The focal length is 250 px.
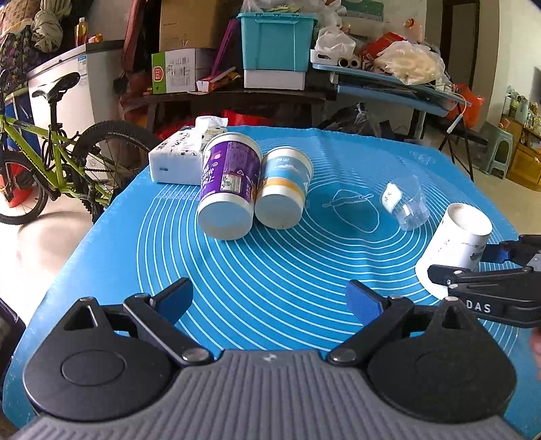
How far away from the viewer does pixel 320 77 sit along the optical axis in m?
0.98

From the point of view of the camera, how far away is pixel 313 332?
18.3 centimetres

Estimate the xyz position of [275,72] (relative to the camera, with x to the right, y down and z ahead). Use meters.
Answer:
(0.018, -0.634, 0.938)

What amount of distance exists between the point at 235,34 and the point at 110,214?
98.1 centimetres

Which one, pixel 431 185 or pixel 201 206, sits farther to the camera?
pixel 431 185

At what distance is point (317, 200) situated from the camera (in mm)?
332

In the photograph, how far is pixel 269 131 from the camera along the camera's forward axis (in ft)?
1.80

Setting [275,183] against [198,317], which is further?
[275,183]

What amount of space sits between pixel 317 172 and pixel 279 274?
8.76 inches

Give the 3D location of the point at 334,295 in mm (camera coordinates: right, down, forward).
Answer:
(55, 65, 211)

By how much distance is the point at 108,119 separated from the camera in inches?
41.83

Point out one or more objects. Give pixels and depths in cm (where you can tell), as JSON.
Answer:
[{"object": "clear plastic cup", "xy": [406, 203]}, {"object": "tissue pack", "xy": [183, 159], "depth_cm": 32.5}, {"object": "blue-and-white cup", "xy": [284, 189], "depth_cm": 25.3}, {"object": "purple cup", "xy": [229, 189], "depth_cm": 23.8}, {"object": "bicycle", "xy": [50, 159]}]

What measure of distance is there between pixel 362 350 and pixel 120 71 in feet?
5.08

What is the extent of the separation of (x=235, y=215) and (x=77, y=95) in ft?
4.30

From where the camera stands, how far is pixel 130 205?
1.009ft

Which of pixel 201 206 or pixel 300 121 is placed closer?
pixel 201 206

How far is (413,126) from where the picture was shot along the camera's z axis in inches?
50.57

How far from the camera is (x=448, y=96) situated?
2.628 feet
